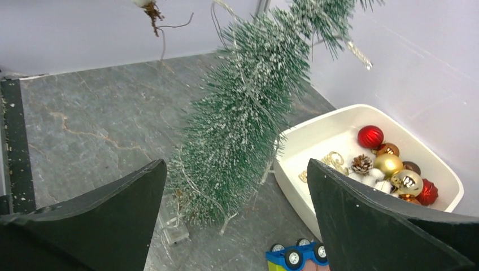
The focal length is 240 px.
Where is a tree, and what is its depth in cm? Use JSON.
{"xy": [223, 155], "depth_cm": 26.0}
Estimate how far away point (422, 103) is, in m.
0.53
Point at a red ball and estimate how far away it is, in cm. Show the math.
Location: (370, 135)
Edge pixels: (370, 125), (370, 148)
Span in pixels = 148 - 125 = 23 px
Actual span ≈ 5.6 cm
Distance = focal length * actual span / span in pixels = 240 * 5.6 / 23 = 58.4 cm
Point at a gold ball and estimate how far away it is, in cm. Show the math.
Location: (388, 163)
Edge pixels: (381, 171), (397, 155)
Span in pixels = sqrt((397 - 381)^2 + (171 - 155)^2) = 23 px
Actual span ≈ 4.9 cm
Distance = focal length * actual span / span in pixels = 240 * 4.9 / 23 = 51.1 cm
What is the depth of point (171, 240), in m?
0.37
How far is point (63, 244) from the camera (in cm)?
6.3
